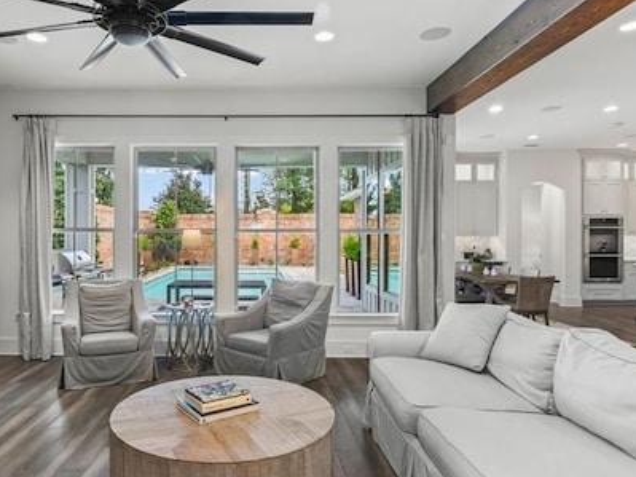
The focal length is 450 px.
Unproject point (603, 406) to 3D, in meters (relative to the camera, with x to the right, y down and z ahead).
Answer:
(1.17, 0.70, 2.11)

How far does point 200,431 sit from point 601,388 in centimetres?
181

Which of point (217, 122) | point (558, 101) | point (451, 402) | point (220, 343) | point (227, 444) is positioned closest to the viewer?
point (227, 444)

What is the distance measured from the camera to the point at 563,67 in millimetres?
4700

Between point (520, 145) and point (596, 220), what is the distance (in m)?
2.07

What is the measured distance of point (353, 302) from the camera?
5.44 metres

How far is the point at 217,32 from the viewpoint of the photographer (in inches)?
140

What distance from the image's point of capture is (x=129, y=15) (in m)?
2.08

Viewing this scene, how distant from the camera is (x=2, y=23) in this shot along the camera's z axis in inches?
122

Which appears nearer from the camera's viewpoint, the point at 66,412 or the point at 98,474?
the point at 98,474

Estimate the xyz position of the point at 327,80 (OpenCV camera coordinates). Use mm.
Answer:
(69, -1669, 4813)

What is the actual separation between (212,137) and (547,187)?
688cm

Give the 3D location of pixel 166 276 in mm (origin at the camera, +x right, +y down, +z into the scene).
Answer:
(-1792, 451, 5080)

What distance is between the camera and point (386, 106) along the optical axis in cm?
518

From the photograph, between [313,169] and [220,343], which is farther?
[313,169]

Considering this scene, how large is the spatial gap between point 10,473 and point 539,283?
6.07m

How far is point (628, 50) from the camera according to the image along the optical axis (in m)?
4.31

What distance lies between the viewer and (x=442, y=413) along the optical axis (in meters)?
2.32

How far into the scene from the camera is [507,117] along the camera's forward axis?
656 cm

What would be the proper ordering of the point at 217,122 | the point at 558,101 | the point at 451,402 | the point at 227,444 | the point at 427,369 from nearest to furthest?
1. the point at 227,444
2. the point at 451,402
3. the point at 427,369
4. the point at 217,122
5. the point at 558,101

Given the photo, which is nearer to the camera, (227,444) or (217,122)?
(227,444)

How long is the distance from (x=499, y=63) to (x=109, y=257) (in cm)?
429

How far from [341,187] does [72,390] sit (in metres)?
3.48
